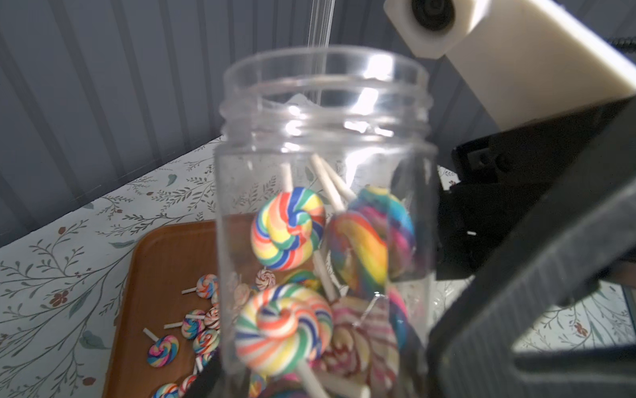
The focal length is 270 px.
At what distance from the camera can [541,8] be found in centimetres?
7.8

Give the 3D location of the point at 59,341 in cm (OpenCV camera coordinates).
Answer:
(-24.8, 12.8, 26.9)

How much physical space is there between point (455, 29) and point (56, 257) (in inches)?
17.17

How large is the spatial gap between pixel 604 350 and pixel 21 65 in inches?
17.45

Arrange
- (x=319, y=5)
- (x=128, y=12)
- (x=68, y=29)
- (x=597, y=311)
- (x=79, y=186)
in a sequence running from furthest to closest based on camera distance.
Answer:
(x=319, y=5)
(x=597, y=311)
(x=79, y=186)
(x=128, y=12)
(x=68, y=29)

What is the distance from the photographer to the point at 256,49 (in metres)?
0.512

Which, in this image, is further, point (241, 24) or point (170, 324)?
point (241, 24)

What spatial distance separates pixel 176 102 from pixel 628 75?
48.5 centimetres

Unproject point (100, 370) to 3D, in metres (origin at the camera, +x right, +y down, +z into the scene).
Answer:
(-0.202, 0.148, 0.260)

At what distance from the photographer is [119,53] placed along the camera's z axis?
329 mm

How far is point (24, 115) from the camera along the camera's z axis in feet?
0.940

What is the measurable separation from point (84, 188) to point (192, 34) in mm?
255

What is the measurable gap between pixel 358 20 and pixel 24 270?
0.670m

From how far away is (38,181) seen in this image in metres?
0.325

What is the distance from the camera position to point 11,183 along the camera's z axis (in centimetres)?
30.5

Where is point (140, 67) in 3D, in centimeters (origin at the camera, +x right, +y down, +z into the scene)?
(-23.9, -16.6, 35.6)

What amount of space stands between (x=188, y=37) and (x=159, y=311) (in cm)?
34.9

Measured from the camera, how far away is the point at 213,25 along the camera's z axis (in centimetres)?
41.3

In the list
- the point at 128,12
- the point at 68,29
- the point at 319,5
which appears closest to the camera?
the point at 68,29

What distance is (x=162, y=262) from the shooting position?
33.3 centimetres

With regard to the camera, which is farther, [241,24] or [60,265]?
[241,24]

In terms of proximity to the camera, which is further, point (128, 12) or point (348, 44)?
point (348, 44)

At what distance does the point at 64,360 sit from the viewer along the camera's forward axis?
0.853ft
